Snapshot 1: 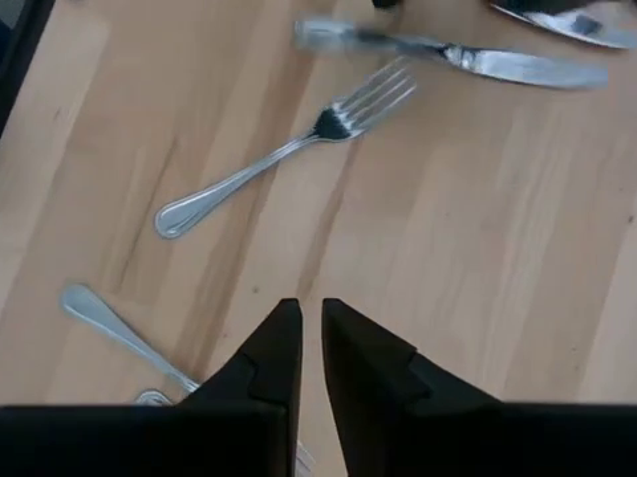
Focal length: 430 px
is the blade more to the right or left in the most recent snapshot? right
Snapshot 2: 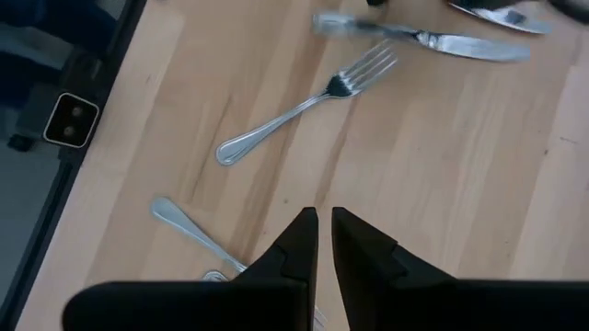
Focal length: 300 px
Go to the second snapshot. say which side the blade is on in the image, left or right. right
